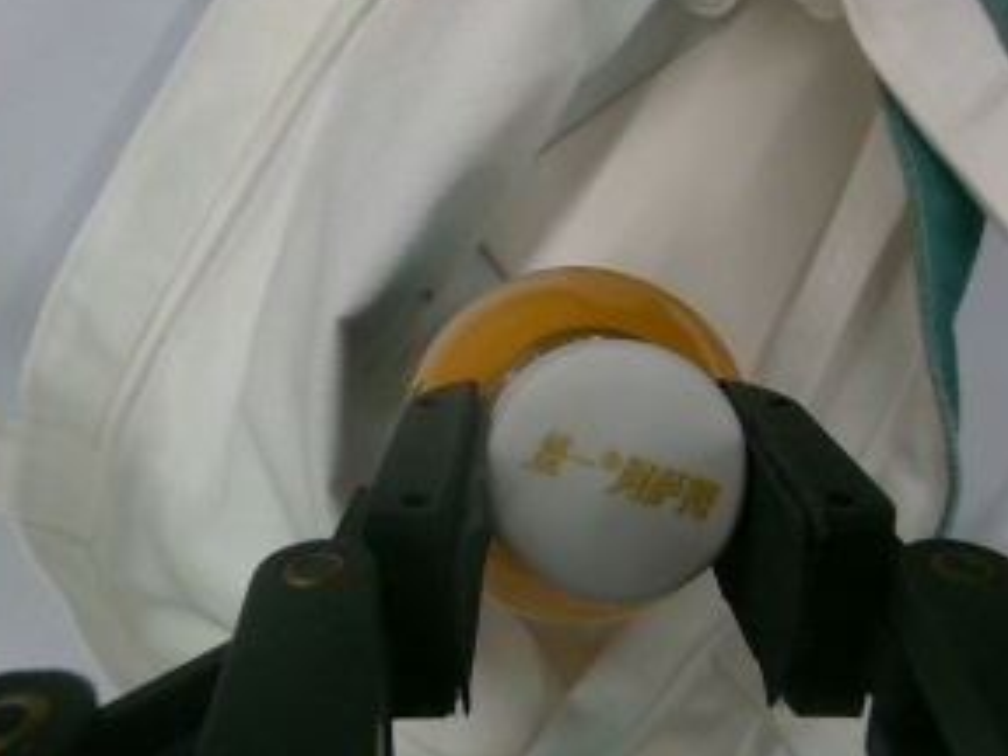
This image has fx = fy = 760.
How is the bottle positioned relative to the camera? Give its x, y, z in millimeters, where the axes are x right, y down, z forward. [8, -4, 88]
